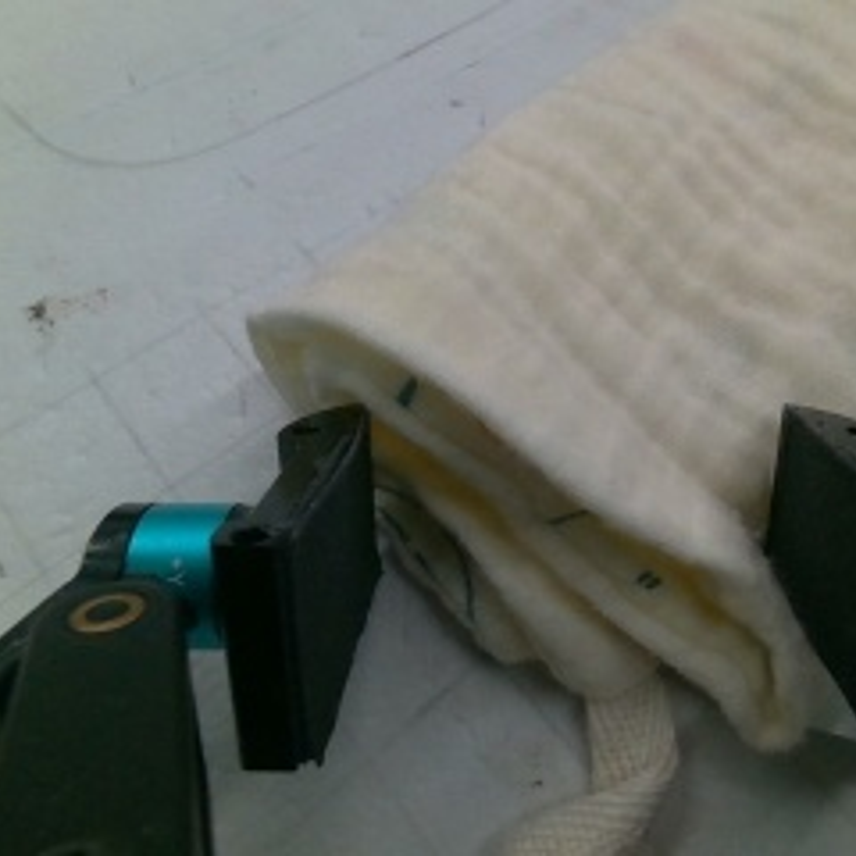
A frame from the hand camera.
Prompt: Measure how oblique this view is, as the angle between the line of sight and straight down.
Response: 30°

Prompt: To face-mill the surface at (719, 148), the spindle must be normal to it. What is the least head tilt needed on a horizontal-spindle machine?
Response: 76°

